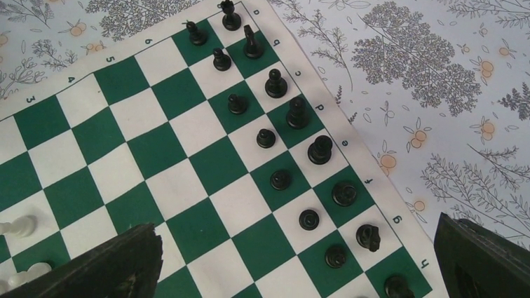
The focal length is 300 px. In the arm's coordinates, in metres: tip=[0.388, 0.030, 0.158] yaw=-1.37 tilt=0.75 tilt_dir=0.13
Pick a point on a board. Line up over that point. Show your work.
Board: pixel (130, 152)
Spot straight below the gripper: (295, 232)
Offset right in the picture ≈ -0.137 m
Offset up in the picture ≈ 0.062 m
Picture right, in the arm's axes = (cos(yaw), sin(yaw)) = (cos(-1.37), sin(-1.37)) = (0.199, -0.980)
Picture up, in the arm's axes = (-sin(yaw), cos(yaw)) = (0.980, 0.199)
Move = offset right × picture right + offset up × picture up = -0.137 × (0.199, -0.980) + 0.062 × (0.980, 0.199) = (0.033, 0.147) m
Goal = tip + move = (0.388, 0.030) + (0.033, 0.147) = (0.421, 0.177) m
Length of the move = √(0.033² + 0.147²) = 0.151 m
Lined up before the move (within 0.02 m)? 0.151 ≥ 0.02, so no
